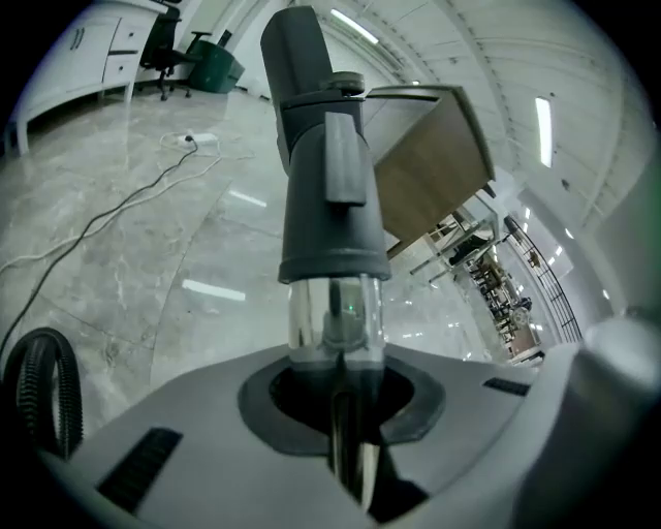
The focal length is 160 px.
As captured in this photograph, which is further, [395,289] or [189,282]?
[395,289]

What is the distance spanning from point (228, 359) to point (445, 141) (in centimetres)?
84.8

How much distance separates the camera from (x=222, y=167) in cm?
53.9

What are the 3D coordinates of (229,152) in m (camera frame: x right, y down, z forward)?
(-0.546, -0.591, 0.632)

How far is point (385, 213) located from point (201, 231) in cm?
63.6

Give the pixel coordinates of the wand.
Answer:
(336, 311)

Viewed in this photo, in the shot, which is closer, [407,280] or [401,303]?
[401,303]

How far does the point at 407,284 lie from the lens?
3.301 feet

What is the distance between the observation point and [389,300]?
0.758 m

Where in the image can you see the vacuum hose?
[46,394]

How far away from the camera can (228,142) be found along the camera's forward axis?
2.223ft

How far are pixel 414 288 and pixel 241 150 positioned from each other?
1.445 metres

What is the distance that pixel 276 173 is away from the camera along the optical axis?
778 mm

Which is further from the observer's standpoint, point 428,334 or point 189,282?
point 428,334

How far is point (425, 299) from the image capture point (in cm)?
108.5

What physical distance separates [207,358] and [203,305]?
0.113 meters

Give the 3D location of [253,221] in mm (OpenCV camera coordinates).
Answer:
(-277, -148, 501)

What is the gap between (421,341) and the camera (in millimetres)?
741

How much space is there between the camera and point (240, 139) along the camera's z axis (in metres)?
0.766
